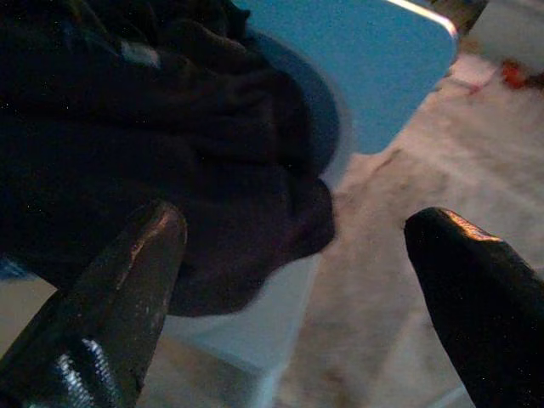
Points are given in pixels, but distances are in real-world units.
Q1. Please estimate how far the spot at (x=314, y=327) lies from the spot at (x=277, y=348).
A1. 34.7 cm.

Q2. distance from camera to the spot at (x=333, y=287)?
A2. 84.5 cm.

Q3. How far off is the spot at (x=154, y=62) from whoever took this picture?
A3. 17.8 cm.

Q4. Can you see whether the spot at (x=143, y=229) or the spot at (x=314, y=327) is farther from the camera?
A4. The spot at (x=314, y=327).

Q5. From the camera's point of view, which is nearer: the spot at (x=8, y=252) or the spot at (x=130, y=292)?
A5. The spot at (x=130, y=292).

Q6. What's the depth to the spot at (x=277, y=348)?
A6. 45.8 cm.

